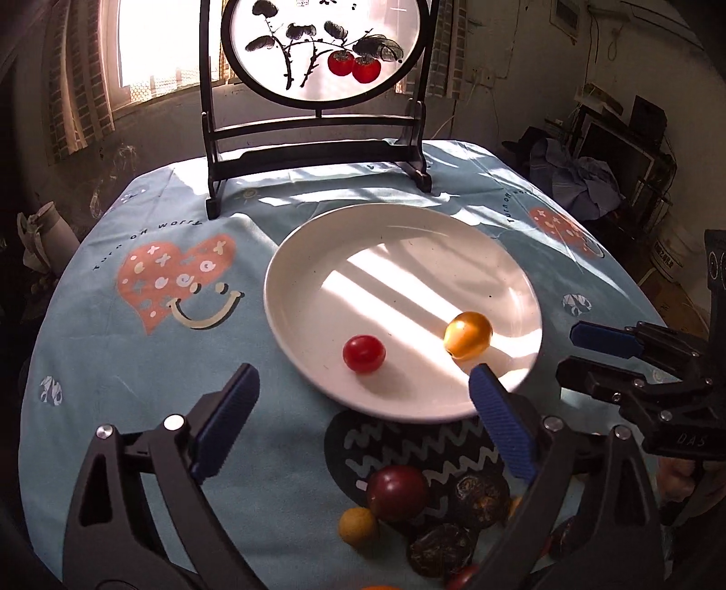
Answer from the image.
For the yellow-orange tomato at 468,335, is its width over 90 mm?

no

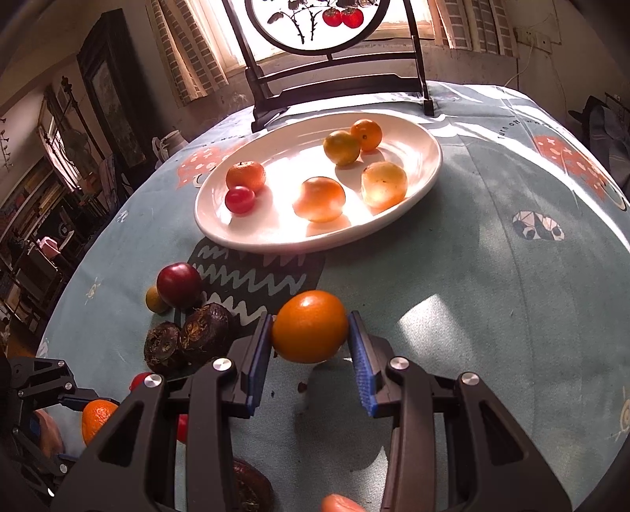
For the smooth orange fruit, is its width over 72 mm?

no

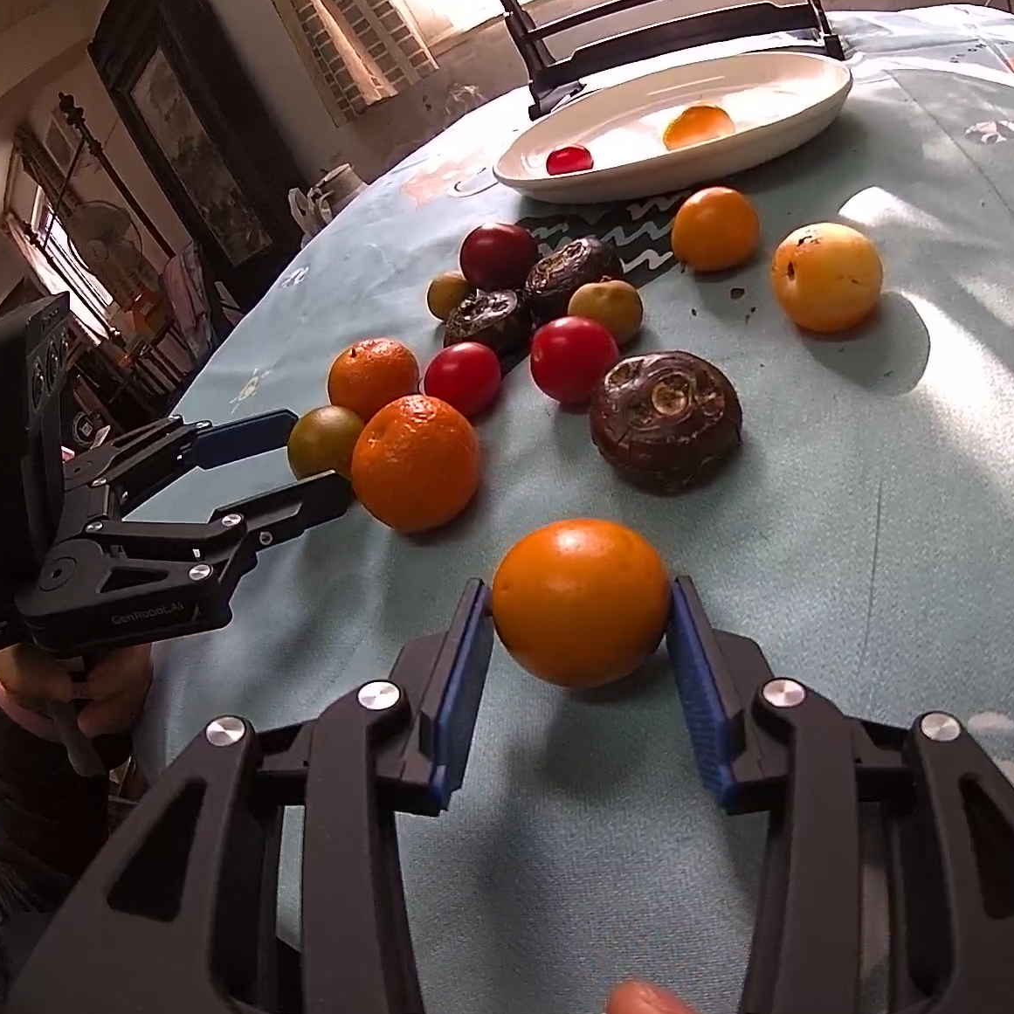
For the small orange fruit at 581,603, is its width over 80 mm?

no

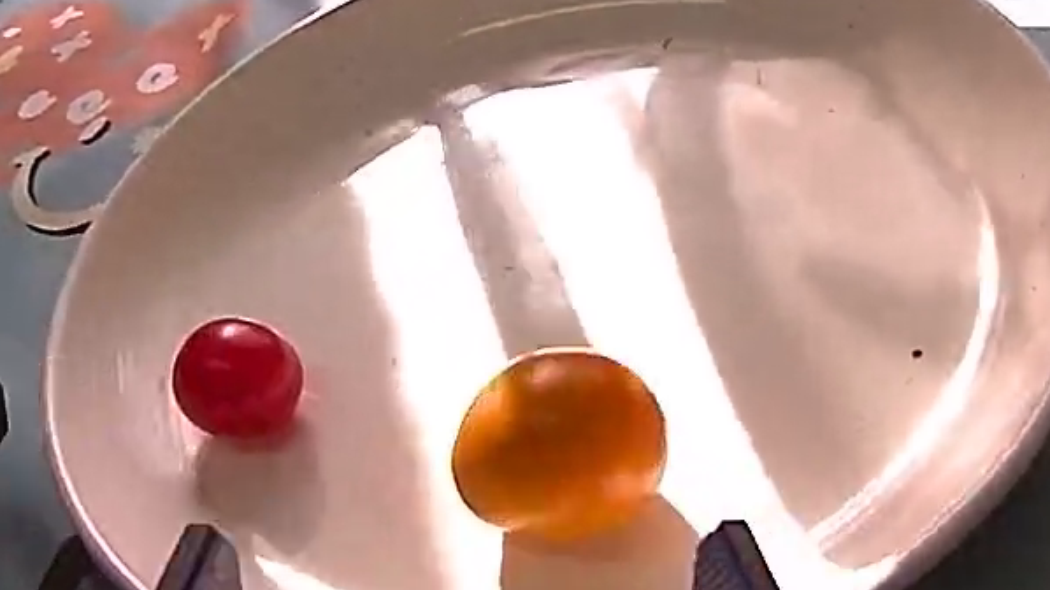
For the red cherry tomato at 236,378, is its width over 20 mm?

yes

